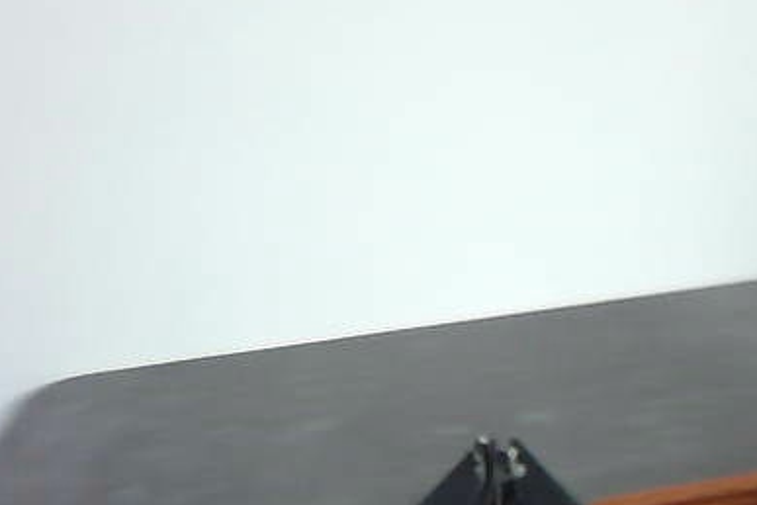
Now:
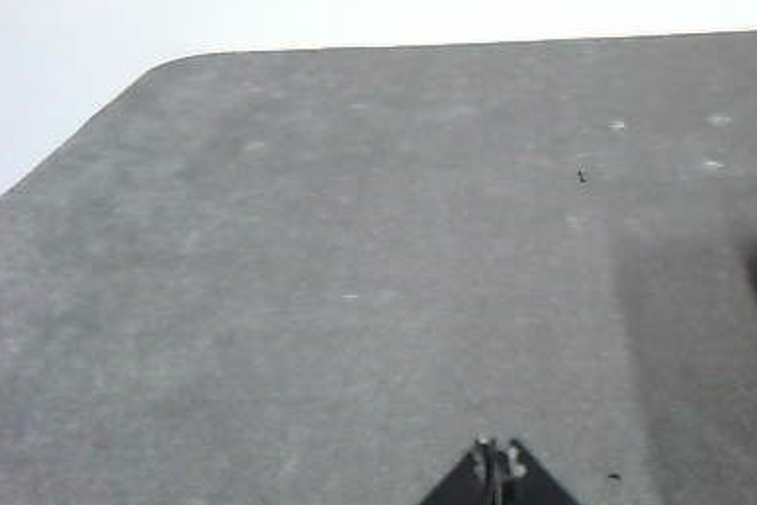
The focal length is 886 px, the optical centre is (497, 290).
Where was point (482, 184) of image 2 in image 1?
out of view
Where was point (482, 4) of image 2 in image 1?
[324, 311]
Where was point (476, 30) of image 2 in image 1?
[321, 332]
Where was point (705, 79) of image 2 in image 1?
[520, 367]
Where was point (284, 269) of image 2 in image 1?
out of view
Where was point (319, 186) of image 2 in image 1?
out of view
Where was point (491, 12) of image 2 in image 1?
[333, 317]
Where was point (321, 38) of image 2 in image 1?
[180, 355]
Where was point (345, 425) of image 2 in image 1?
out of view
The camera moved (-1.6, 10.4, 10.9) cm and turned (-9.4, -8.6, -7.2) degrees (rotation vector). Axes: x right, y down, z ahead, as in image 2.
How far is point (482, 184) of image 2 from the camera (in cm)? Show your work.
Same point in image 1: out of view, so can't triangulate
Depth ≈ 50.2 cm
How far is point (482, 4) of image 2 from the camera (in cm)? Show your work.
Same point in image 1: (324, 311)
Lens distortion: small
Without the rotation = (324, 311) rotated by (9.4, 8.6, 7.2) degrees = (466, 152)
Parallax in y = 152 − 4 = 148 px
Pixels from centre = 152 − 290 = -138 px
Depth = (focal length × move down − pixels from centre × move ahead) / parallax = (886 × 10.4 − (-138) × 10.9) / 148 = (9214.4 − (-1504.2)) / 148 = 10718.6 / 148 = 72.4 cm
